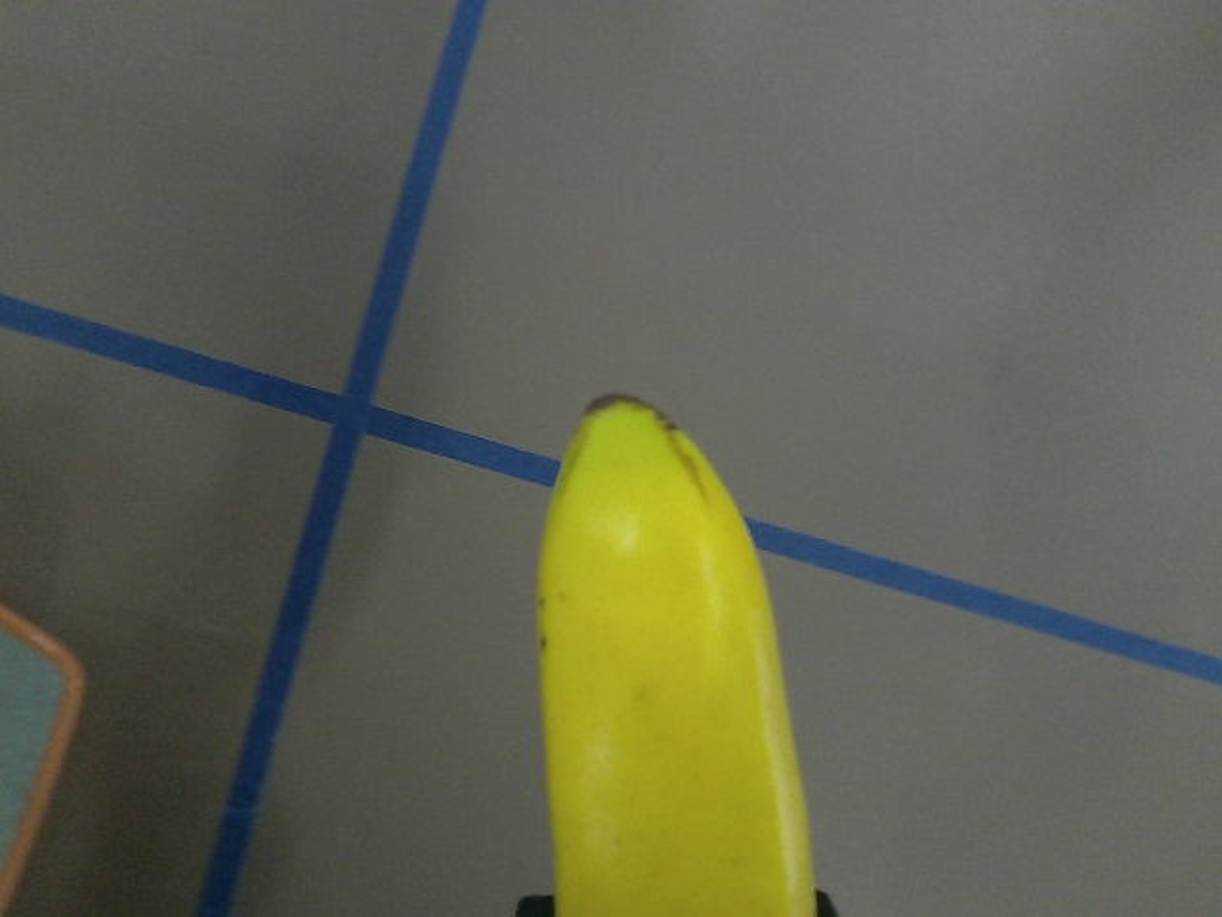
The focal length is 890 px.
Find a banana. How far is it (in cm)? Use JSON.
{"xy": [676, 801], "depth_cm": 12.8}
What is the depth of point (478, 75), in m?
0.314
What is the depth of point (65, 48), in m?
0.293
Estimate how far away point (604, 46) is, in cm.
32.1
